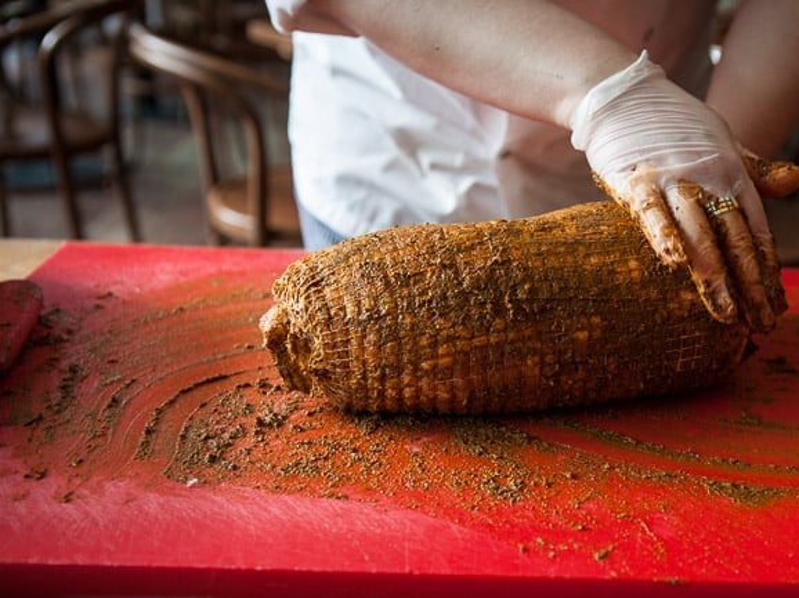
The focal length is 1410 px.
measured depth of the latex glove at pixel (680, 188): 85.0 centimeters
